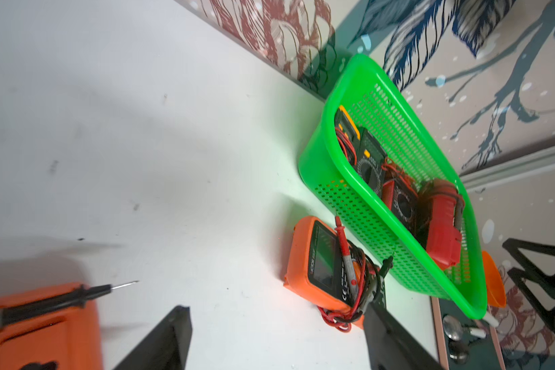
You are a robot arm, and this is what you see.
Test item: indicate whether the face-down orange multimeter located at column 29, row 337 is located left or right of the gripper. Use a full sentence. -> Relative to the end effector, the face-down orange multimeter located at column 29, row 337 falls on the left.
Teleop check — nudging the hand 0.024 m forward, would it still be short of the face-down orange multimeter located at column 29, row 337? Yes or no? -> no
